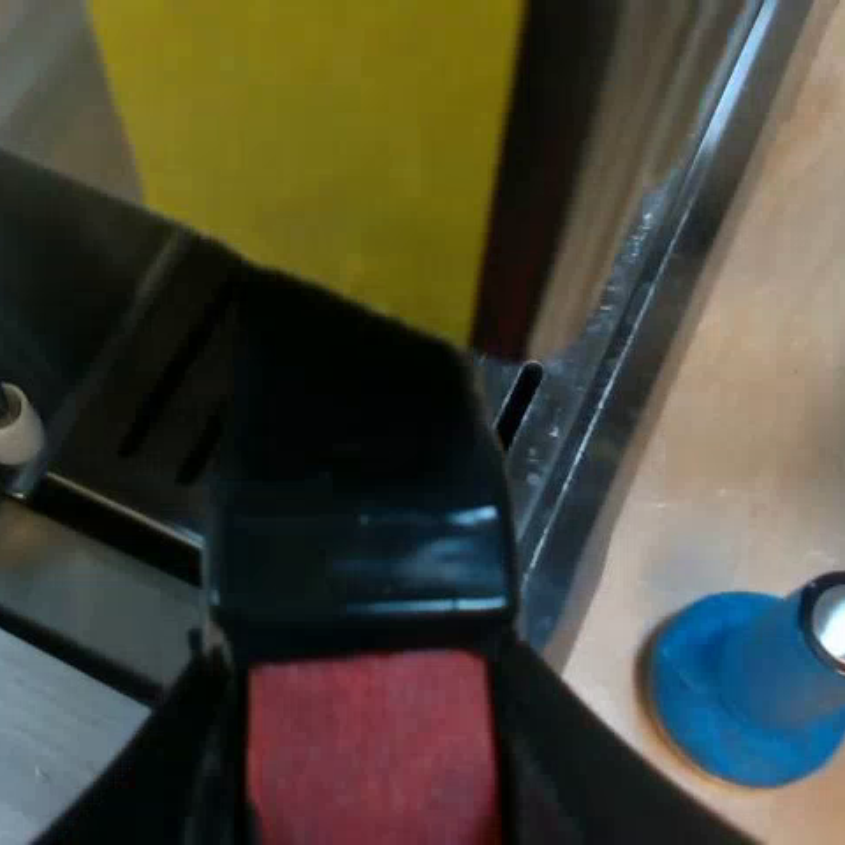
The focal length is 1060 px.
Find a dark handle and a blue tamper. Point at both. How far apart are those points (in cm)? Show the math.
Dark handle: pixel (358, 513), depth ≈ 9.4 cm
Blue tamper: pixel (754, 685), depth ≈ 25.3 cm
Offset in the image plane ≈ 11.1 cm
Depth offset = 25.3 − 9.4 = 15.9 cm
Distance = √(offset in the image plane² + depth offset²) = √(11.1² + 15.9²) = 19.4 cm
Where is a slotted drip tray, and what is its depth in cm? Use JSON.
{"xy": [102, 423], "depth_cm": 26.0}
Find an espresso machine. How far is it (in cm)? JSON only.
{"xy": [622, 335], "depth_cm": 27.2}
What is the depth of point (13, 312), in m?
0.225
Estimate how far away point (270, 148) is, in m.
0.064
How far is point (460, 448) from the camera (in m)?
0.099
